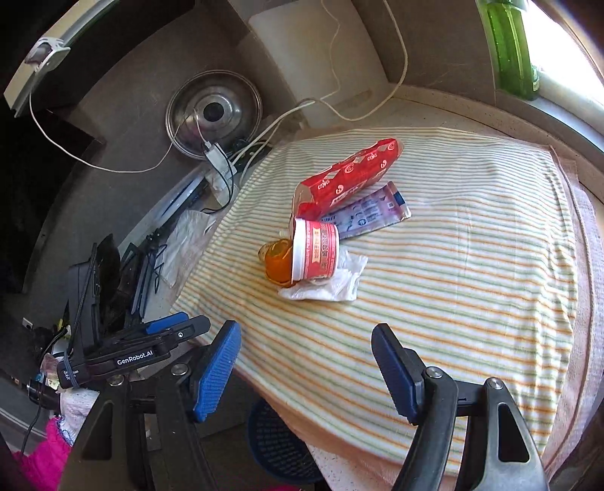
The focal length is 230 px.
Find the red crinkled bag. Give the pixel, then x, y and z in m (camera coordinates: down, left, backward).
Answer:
[350,170], at (-0.094, -0.048, -0.224)

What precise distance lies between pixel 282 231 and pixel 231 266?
95mm

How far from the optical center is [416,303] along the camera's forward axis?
7.67 inches

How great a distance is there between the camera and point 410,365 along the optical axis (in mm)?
69

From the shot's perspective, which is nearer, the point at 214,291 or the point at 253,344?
the point at 253,344

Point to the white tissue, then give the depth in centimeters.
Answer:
(332, 283), 23.5 centimeters

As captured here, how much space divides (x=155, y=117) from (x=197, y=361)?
77.3 cm

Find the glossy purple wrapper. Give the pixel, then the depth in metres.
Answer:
(373,211), 0.285 metres

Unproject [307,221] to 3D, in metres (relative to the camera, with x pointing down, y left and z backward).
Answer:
(-0.039, -0.003, -0.229)

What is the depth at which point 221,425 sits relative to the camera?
33.95 inches

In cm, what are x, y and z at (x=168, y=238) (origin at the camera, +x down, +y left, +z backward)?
(-6.0, 36.7, -54.9)

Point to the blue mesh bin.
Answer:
(279,449)

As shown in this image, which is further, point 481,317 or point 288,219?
point 288,219

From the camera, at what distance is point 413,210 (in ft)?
0.853

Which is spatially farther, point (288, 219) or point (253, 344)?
point (288, 219)

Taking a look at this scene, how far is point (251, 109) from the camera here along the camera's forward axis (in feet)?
1.974

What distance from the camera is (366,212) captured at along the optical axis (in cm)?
29.0

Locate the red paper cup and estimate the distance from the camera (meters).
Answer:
[317,253], 0.219 meters

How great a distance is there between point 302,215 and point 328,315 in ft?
0.340

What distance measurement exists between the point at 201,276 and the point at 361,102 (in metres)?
0.579

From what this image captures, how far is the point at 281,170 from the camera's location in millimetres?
444

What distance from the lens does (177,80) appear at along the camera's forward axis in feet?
1.527
